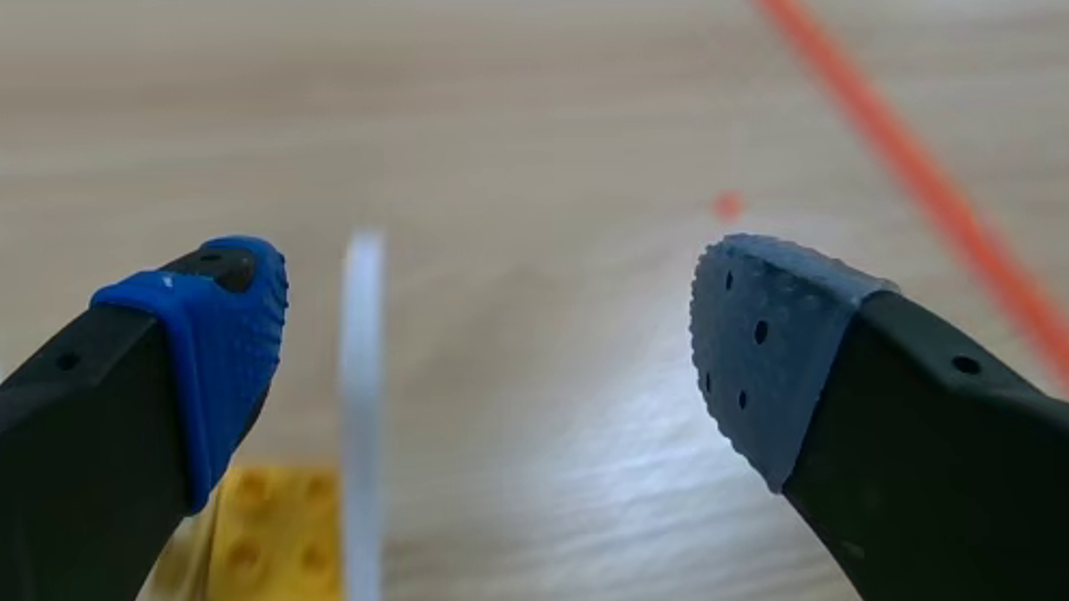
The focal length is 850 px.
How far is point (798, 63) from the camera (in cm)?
35.5
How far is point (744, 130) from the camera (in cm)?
32.3
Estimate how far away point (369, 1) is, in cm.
35.6
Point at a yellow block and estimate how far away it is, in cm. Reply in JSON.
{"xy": [274, 580], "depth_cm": 18.4}
